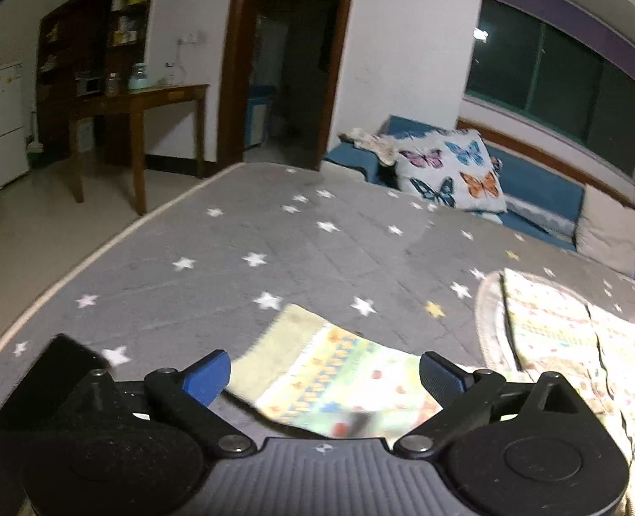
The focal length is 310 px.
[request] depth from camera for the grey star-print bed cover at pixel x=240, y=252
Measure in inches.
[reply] ~13.6 inches
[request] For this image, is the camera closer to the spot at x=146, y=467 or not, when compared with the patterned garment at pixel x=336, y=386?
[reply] yes
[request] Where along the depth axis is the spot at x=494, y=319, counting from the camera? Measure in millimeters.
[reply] ~303 millimeters
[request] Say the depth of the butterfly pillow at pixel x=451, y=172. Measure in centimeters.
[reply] ~144.0 centimeters
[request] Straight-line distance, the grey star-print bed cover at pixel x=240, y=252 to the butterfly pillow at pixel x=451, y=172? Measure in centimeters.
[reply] ~140.5 centimeters
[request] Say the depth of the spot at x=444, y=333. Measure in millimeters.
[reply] ~274 millimeters
